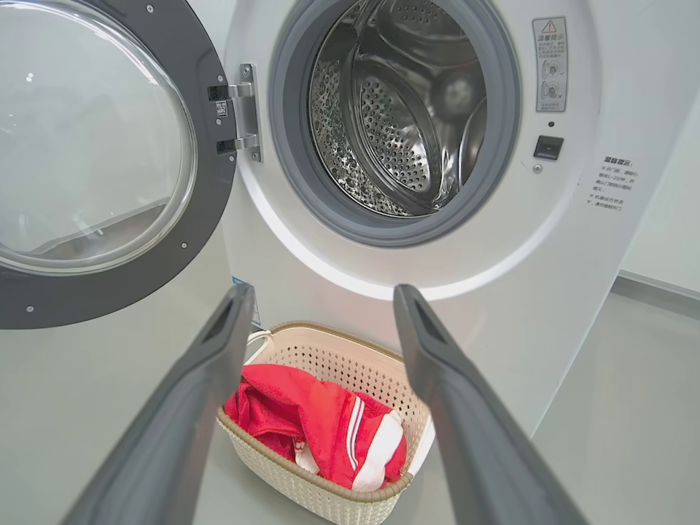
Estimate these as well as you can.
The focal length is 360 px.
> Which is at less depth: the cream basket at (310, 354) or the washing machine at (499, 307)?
washing machine
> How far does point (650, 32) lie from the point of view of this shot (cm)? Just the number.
26.7
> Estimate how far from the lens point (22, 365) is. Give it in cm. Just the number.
61.8
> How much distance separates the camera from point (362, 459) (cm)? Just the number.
47.1
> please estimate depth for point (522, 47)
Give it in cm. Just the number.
32.1
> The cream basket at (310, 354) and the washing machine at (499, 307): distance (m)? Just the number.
0.300
